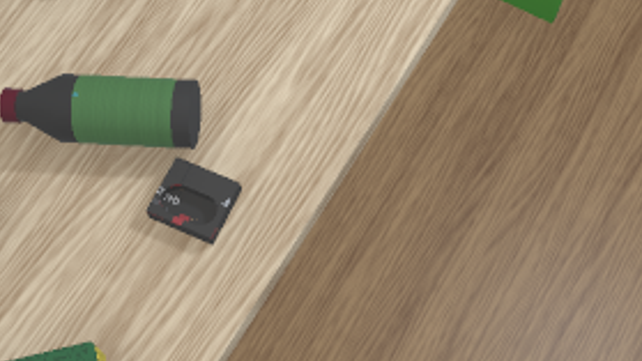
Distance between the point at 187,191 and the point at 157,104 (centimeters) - 8 cm
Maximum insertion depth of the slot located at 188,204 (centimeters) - 1 cm
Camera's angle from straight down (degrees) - 24°
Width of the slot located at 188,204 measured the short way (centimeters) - 3 cm
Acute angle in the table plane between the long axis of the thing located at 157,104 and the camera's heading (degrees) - 85°
